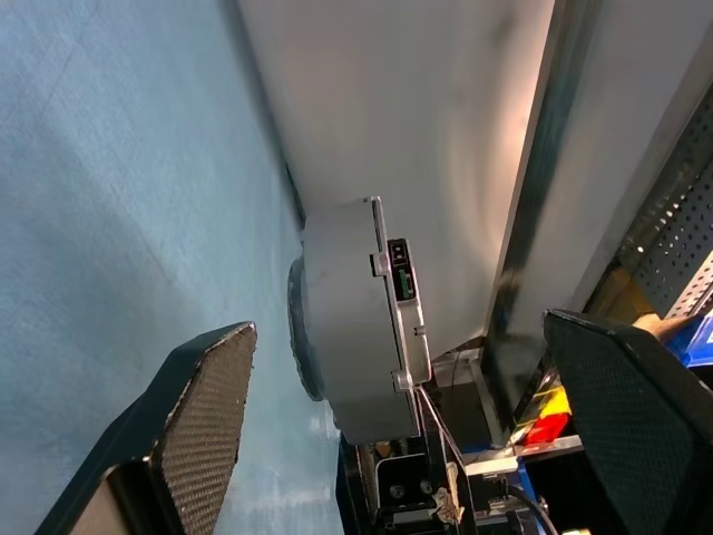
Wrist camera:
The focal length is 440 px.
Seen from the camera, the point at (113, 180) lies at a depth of 22.2 centimeters.
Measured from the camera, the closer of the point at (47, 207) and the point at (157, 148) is the point at (47, 207).
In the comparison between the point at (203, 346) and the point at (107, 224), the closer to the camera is the point at (203, 346).
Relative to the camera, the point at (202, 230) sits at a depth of 34.0 centimeters.
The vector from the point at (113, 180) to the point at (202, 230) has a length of 11.9 centimeters.
